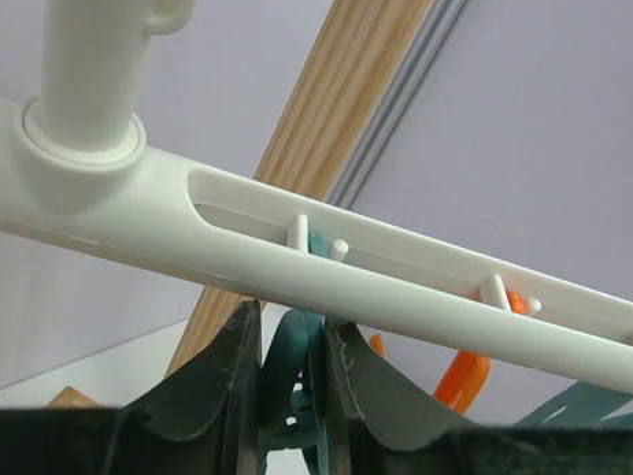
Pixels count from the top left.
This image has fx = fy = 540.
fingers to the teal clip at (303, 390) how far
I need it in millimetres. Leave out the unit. 26
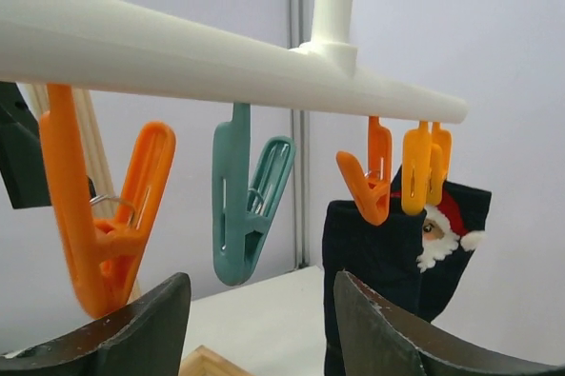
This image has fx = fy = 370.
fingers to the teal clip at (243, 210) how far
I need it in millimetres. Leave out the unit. 34
